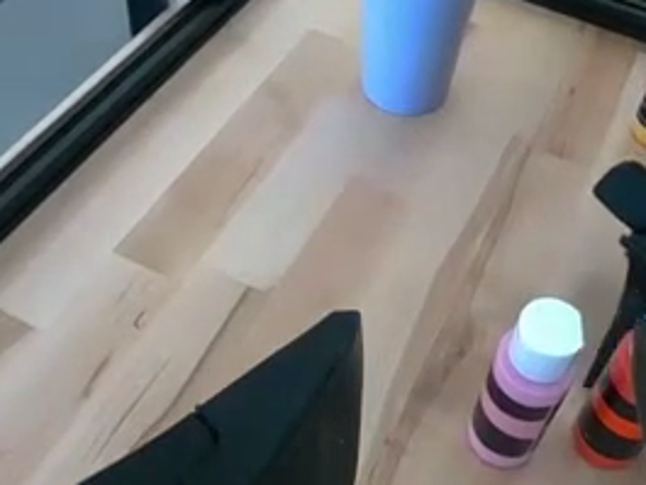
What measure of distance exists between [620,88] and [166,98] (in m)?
0.31

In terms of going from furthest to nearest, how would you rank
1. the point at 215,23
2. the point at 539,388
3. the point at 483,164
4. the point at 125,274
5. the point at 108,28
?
the point at 108,28 > the point at 215,23 > the point at 483,164 > the point at 125,274 > the point at 539,388

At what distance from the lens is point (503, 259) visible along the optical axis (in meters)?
0.44

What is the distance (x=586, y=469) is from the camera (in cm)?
36.4

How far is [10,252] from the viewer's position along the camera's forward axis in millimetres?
435

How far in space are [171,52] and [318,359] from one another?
1.504 ft

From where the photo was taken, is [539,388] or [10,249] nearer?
[539,388]

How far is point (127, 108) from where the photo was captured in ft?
1.62

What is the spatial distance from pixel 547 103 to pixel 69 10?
5.318ft

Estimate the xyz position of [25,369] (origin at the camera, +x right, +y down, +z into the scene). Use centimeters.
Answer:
(-13.8, 5.9, 39.5)

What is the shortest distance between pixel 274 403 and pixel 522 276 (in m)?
0.37

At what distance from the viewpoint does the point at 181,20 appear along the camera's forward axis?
0.53m

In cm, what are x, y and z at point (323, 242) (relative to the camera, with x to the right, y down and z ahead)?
(0.2, 0.0, 44.3)

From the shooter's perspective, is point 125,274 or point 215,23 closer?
point 125,274

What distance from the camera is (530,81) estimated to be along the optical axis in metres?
0.53

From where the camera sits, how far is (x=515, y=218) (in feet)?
1.49

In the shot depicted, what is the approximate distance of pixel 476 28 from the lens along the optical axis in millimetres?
563
